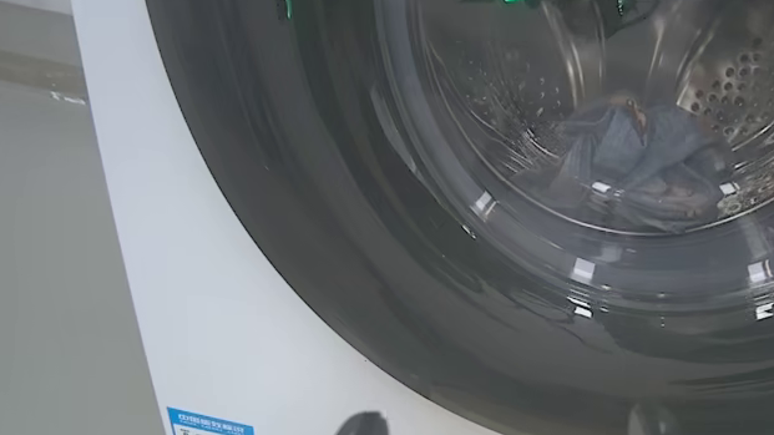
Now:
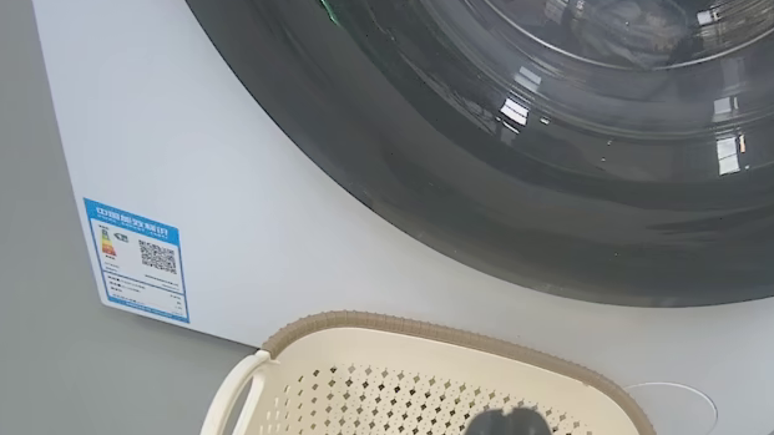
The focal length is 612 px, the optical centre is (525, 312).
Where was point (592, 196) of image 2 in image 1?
[646, 372]
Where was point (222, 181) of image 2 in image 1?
[293, 381]
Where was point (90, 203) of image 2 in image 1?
[173, 411]
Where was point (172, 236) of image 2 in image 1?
[248, 433]
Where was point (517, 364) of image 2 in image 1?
out of view
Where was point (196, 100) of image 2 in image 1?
[268, 316]
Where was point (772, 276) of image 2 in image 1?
out of view
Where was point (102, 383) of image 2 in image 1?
out of view
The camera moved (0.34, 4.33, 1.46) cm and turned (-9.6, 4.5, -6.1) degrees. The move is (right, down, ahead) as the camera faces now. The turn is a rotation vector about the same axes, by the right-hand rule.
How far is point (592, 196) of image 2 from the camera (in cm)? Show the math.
Same point in image 1: (646, 372)
Lens distortion: small
Without the rotation = (646, 372) rotated by (9.6, -4.5, 6.1) degrees = (595, 279)
Disparity in y = 279 - 196 = 83 px
Pixels from centre = 279 - 312 = -33 px
Depth = (focal length * move down - pixels from centre * move ahead) / disparity = (612 * 4.33 - (-33) * 1.46) / 83 = (2649.96 - (-48.18)) / 83 = 2698.14 / 83 = 32.5 cm
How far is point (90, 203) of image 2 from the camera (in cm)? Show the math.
Same point in image 1: (173, 411)
Lens distortion: too large to triangulate
Depth ~ 40.6 cm
